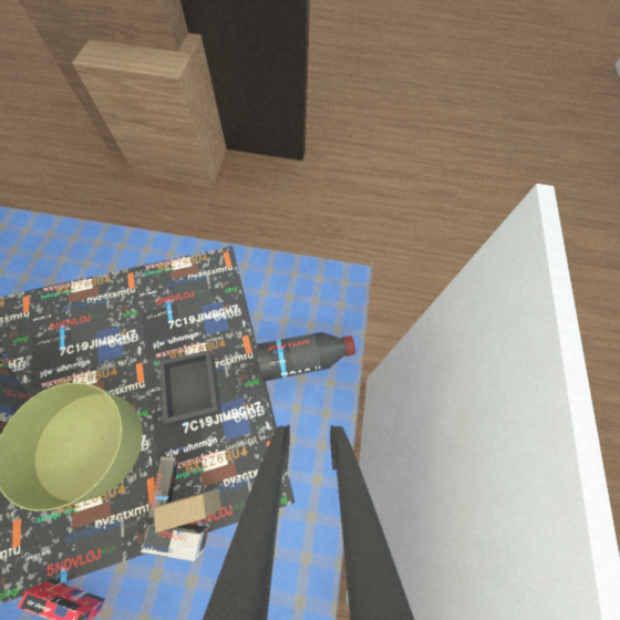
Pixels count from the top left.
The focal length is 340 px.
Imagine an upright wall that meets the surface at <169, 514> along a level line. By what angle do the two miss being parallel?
90°
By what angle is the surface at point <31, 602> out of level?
0°
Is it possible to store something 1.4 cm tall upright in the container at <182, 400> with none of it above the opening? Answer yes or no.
Yes
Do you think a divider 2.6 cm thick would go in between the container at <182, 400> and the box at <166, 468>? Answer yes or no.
Yes
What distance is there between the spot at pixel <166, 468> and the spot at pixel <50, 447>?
16.6 cm
